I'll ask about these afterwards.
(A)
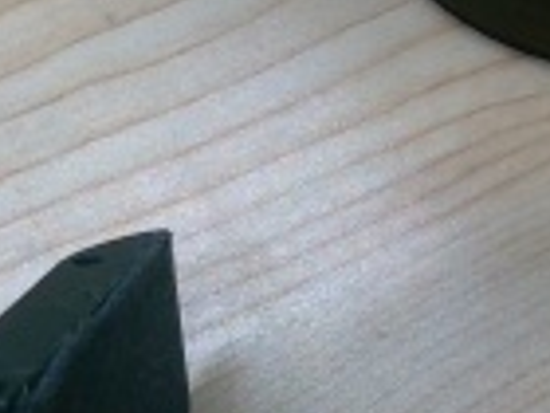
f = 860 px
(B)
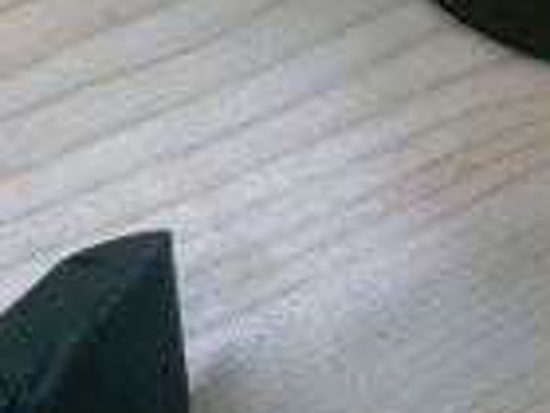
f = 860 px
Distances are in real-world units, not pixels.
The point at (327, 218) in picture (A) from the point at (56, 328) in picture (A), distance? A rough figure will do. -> 5cm.
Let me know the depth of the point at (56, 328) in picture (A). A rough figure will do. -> 8cm.
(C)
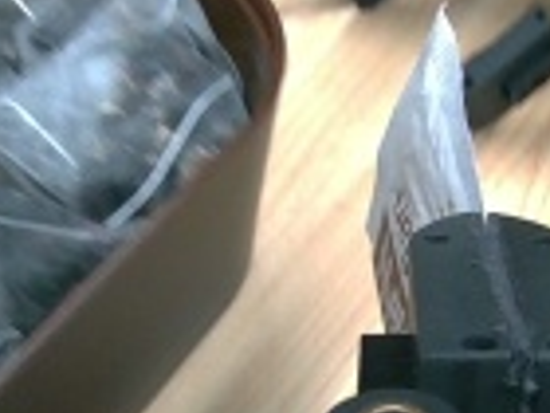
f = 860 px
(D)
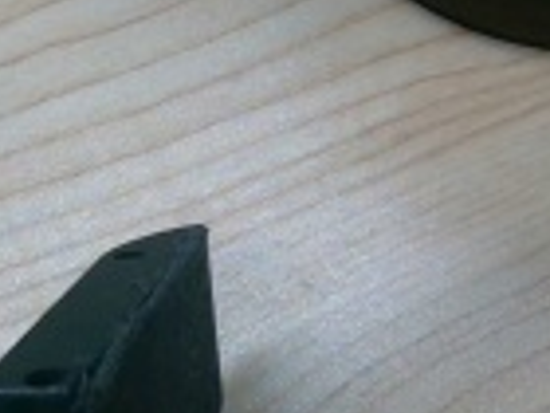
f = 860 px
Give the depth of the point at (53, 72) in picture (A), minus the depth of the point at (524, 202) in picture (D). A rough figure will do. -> 2cm.
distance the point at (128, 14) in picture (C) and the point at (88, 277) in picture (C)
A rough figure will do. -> 7cm.
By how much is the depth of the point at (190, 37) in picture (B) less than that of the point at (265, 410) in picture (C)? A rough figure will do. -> 6cm.
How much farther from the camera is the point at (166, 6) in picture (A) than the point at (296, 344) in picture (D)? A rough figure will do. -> 3cm.
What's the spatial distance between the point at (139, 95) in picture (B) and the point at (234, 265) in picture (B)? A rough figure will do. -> 3cm.
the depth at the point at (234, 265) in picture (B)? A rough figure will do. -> 11cm.
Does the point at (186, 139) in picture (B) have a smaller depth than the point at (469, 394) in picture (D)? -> Nope.
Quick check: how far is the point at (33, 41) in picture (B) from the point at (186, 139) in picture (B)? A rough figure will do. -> 3cm.
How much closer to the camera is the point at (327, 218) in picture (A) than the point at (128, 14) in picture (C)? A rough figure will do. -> 7cm.
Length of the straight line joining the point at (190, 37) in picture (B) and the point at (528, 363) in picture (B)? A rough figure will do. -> 7cm.
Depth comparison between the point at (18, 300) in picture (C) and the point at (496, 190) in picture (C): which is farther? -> The point at (496, 190) in picture (C).
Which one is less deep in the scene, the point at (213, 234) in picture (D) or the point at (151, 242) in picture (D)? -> The point at (151, 242) in picture (D).
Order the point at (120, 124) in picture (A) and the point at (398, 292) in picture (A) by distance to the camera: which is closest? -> The point at (398, 292) in picture (A).
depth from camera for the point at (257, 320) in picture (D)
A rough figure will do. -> 11cm.
